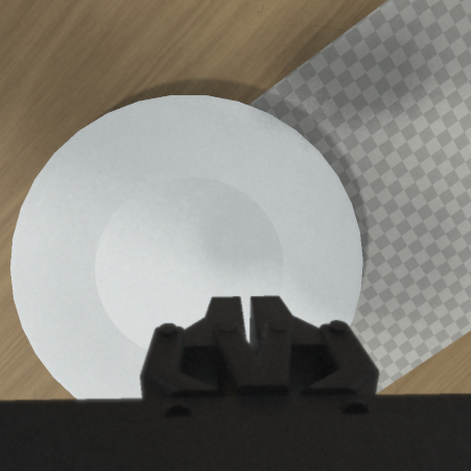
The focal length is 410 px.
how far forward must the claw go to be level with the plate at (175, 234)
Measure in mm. 144 millimeters.
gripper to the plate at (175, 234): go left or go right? Left.
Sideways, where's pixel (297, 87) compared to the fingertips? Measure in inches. 1.8 inches right.
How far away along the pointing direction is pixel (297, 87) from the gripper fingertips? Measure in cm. 16.9 centimeters.
